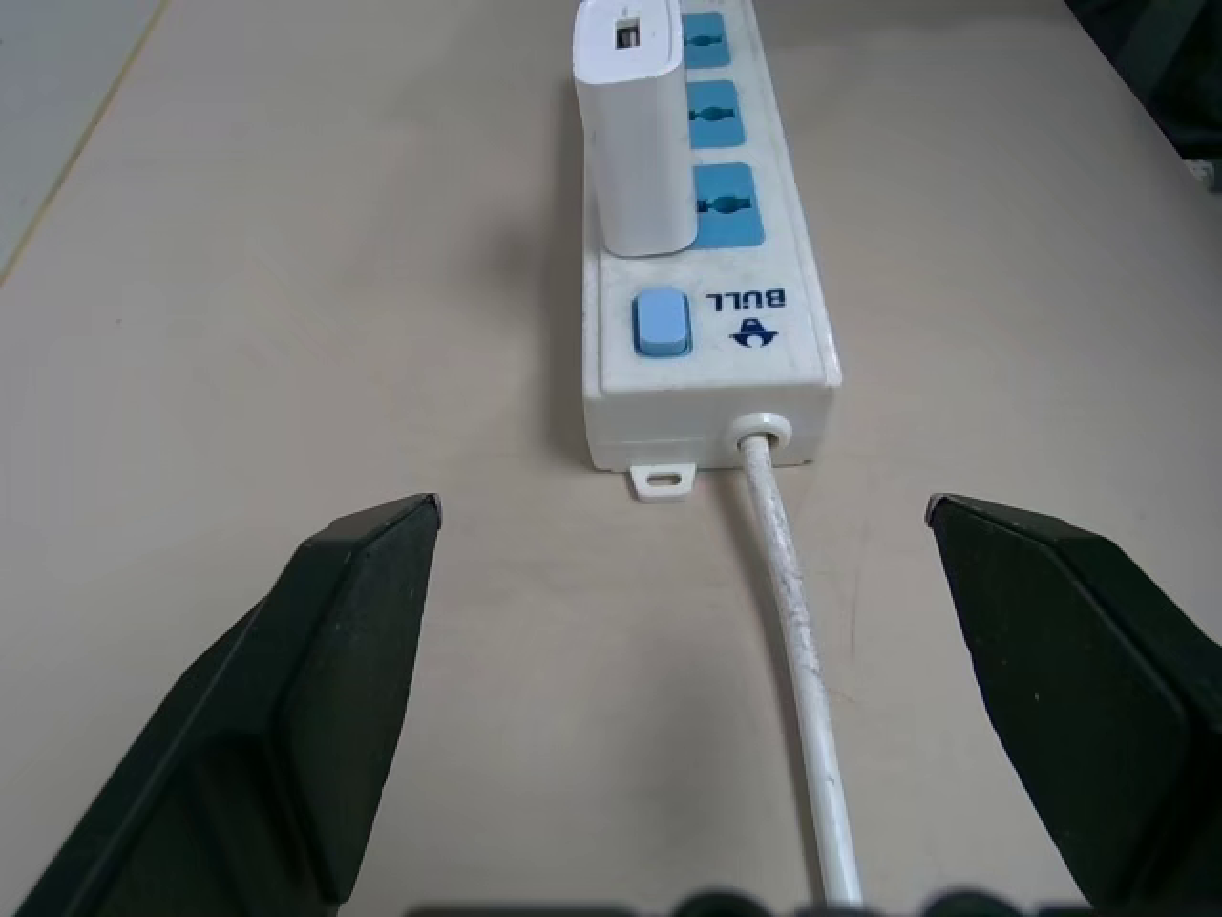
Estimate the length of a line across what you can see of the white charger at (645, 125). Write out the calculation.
Physical size ≈ 2.2 cm
Endpoints: (585, 130), (688, 122)
Apparent size = √((688 - 585)² + (130 - 122)²) = 103 px
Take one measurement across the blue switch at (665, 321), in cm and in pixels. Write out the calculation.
Physical size ≈ 1.3 cm
Endpoints: (634, 321), (690, 321)
Apparent size = 690 - 634 = 56 px
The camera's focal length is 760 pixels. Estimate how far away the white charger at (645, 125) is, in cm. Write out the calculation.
Depth = focal length · physical size / apparent size = 760 · 2.2 / 103 = 16.2 cm
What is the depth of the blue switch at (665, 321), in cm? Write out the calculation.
Depth = focal length · physical size / apparent size = 760 · 1.3 / 56 = 17.6 cm
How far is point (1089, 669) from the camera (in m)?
0.070
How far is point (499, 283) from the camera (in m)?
0.226
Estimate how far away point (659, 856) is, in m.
0.142
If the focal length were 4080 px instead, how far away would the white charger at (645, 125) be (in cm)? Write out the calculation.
Depth = focal length · physical size / apparent size = 4080 · 2.2 / 103 = 87.1 cm
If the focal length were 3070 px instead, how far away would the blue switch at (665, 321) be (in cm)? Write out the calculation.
Depth = focal length · physical size / apparent size = 3070 · 1.3 / 56 = 71.3 cm
